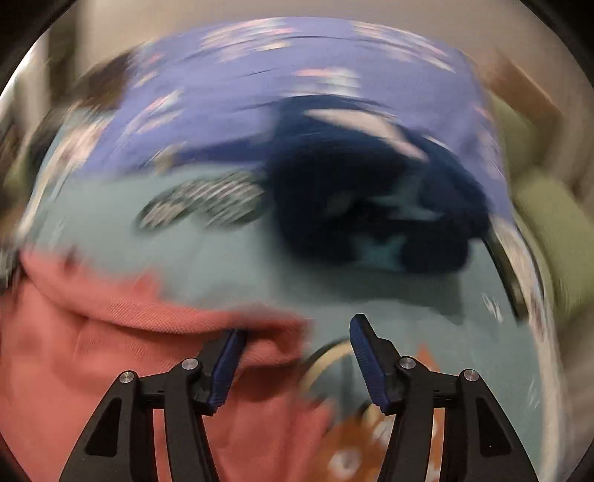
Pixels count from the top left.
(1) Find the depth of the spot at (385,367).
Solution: 0.073 metres
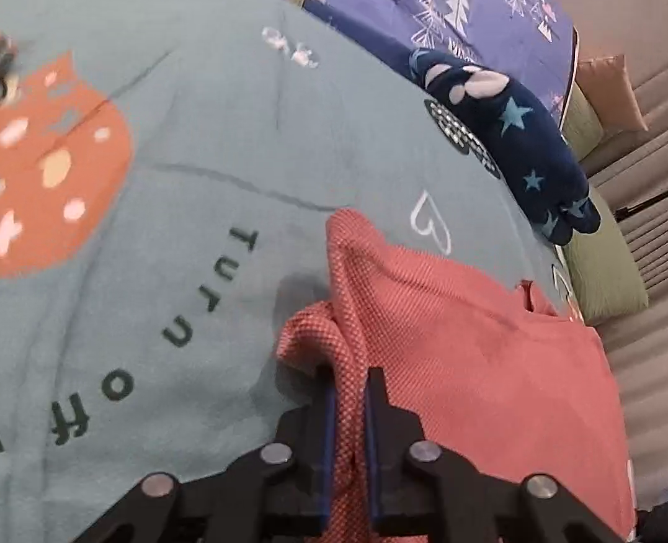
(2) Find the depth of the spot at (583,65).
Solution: 1.056 metres
